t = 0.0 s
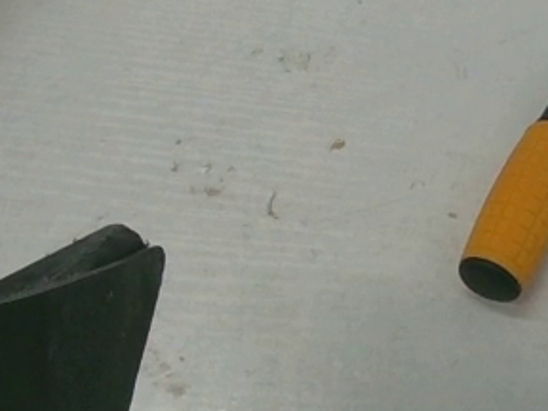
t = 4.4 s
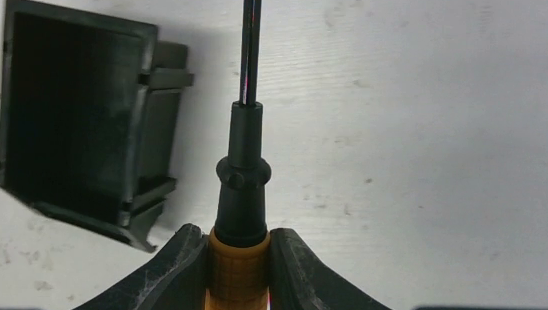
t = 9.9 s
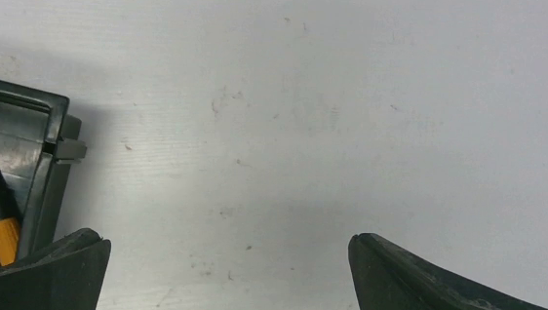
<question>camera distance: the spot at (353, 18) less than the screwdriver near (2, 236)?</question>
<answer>no</answer>
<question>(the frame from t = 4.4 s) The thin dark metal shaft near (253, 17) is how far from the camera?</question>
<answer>4.5 in</answer>
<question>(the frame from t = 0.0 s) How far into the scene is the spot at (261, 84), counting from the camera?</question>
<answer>10.8 in</answer>
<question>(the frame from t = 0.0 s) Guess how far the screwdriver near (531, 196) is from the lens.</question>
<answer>8.9 in</answer>
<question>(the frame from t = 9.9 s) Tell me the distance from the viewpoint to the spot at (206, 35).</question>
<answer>14.1 in</answer>
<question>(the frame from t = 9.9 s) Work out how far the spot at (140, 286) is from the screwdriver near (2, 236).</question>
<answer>4.5 in</answer>
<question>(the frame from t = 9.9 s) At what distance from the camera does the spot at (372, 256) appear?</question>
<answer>5.0 in</answer>
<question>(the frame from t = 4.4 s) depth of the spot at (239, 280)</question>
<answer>5.1 in</answer>
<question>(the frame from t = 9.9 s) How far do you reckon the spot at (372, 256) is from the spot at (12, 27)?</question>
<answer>13.4 in</answer>
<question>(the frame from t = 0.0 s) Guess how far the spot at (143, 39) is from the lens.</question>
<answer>11.3 in</answer>
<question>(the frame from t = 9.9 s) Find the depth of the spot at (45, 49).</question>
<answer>13.1 in</answer>
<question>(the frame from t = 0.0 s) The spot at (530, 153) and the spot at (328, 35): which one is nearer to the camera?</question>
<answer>the spot at (530, 153)</answer>
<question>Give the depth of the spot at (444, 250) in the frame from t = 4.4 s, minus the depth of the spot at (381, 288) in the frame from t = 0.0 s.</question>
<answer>3.7 in</answer>
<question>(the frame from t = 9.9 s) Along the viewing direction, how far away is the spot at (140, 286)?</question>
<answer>13.5 in</answer>
